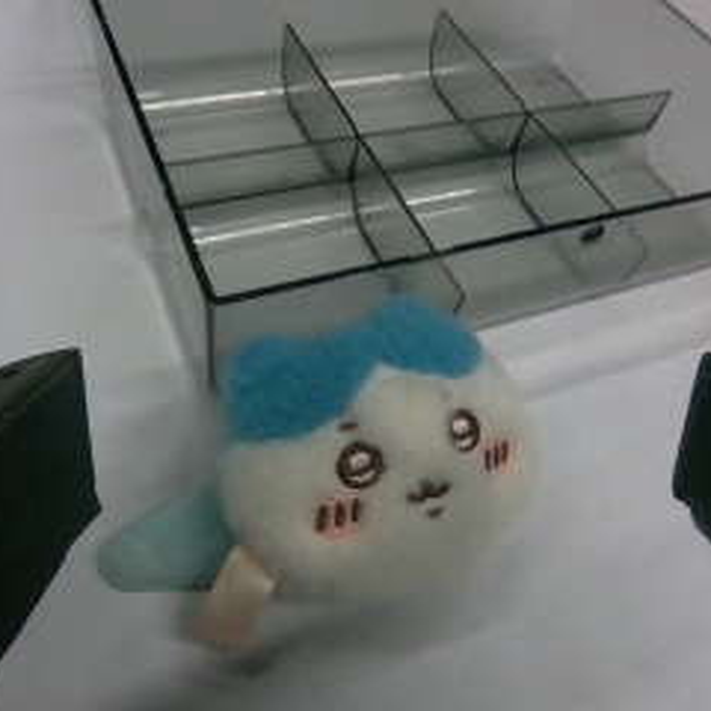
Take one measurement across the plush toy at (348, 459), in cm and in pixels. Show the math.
True size ≈ 8.8 cm
Edge pixels: (117, 533), (521, 405)
Size in pixels = √((521 - 117)² + (533 - 405)²) = 424 px
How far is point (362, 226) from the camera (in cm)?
19.0
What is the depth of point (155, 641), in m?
0.127
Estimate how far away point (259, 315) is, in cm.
12.6
